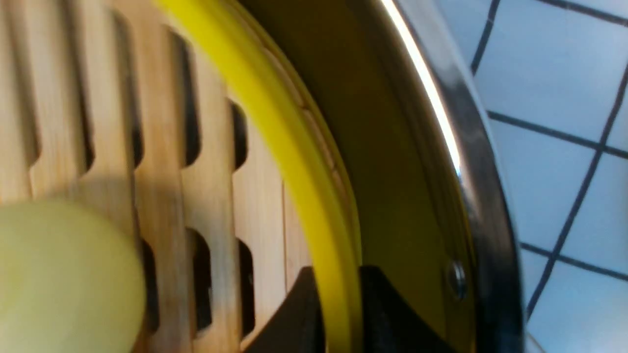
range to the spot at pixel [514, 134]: 14.0cm
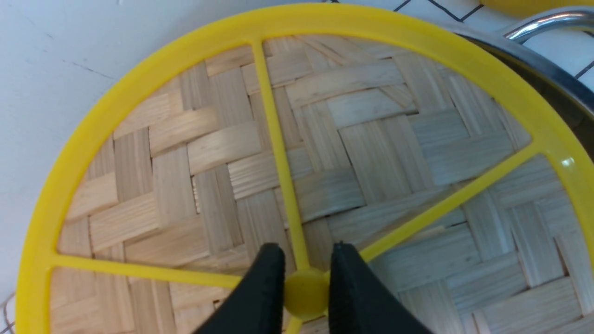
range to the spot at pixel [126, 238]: 14.6cm
